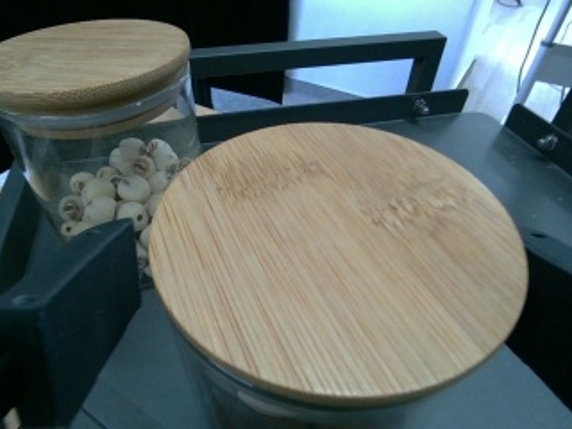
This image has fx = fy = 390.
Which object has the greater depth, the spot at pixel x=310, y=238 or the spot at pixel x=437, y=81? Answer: The spot at pixel x=437, y=81
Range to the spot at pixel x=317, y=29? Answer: 1738 millimetres
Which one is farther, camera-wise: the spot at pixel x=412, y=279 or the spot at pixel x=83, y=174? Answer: The spot at pixel x=83, y=174
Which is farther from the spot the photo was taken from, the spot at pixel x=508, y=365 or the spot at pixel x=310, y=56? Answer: The spot at pixel x=310, y=56
